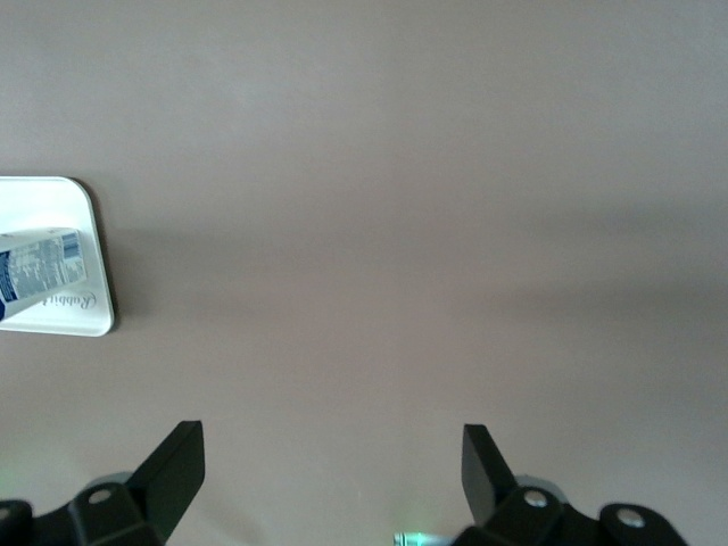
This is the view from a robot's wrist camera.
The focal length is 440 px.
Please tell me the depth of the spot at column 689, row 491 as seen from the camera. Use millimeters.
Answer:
558 millimeters
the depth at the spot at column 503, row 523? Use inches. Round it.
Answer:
4 inches
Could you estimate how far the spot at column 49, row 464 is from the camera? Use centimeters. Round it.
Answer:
73 centimeters
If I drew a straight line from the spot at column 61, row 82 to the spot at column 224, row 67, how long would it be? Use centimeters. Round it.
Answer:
21 centimeters
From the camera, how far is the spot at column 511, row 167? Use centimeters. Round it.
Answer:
47 centimeters
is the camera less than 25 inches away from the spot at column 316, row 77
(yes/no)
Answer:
yes
